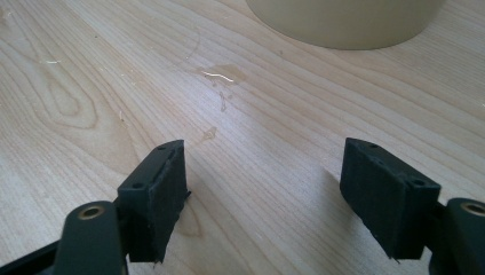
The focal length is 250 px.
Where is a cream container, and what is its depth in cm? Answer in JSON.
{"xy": [343, 20], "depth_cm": 13.3}
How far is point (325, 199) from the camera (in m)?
0.104
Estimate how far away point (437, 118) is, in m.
0.123
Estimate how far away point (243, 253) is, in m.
0.094
